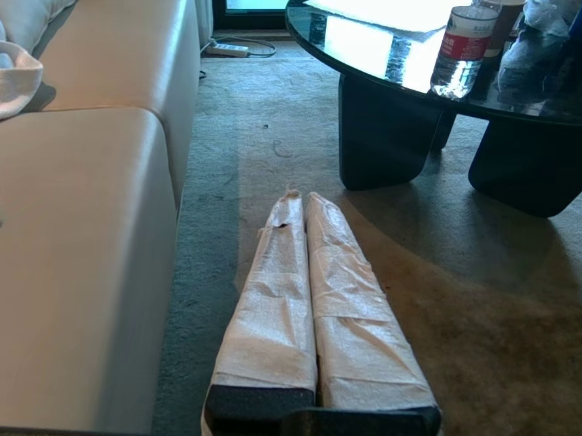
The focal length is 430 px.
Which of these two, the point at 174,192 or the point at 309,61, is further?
the point at 309,61

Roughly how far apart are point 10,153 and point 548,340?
3.282 feet

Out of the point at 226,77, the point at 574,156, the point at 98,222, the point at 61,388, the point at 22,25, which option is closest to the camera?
the point at 61,388

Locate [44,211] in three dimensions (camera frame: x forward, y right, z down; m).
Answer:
(0.443, -0.270, -0.007)

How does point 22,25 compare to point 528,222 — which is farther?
point 528,222

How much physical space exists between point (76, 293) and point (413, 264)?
2.622 ft

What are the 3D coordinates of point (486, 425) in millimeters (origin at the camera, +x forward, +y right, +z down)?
(746, 336, 361)

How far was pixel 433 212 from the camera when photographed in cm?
115.2

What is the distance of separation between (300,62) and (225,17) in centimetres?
53.7

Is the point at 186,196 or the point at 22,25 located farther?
the point at 186,196

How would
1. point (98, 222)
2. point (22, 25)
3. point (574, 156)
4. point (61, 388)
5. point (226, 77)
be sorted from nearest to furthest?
point (61, 388) < point (98, 222) < point (22, 25) < point (574, 156) < point (226, 77)

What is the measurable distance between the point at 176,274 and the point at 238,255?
0.150 m

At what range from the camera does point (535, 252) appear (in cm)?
106.0

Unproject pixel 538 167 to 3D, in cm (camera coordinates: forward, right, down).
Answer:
(108.5, 60.3, -12.3)

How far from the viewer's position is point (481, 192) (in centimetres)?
122.9

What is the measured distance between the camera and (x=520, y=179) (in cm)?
113.5

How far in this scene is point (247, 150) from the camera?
1326mm

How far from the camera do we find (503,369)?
827 millimetres

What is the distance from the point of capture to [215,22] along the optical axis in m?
2.081

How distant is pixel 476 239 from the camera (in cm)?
108.4

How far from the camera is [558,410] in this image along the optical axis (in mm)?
775

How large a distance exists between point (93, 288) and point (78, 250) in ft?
0.167

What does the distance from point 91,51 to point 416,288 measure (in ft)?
2.693
